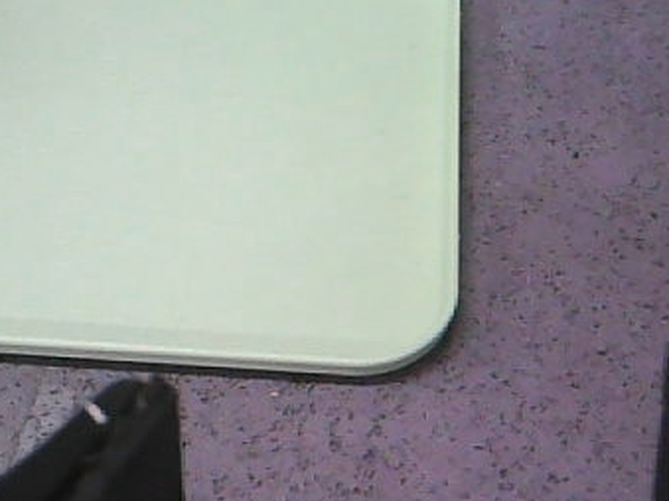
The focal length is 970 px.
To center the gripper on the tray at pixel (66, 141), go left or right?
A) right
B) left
B) left
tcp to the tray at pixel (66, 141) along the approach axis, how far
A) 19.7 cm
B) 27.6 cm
B) 27.6 cm
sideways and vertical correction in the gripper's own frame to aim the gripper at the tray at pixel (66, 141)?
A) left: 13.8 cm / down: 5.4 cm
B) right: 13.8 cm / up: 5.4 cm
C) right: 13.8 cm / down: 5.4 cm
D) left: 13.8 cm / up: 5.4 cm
A) left: 13.8 cm / down: 5.4 cm
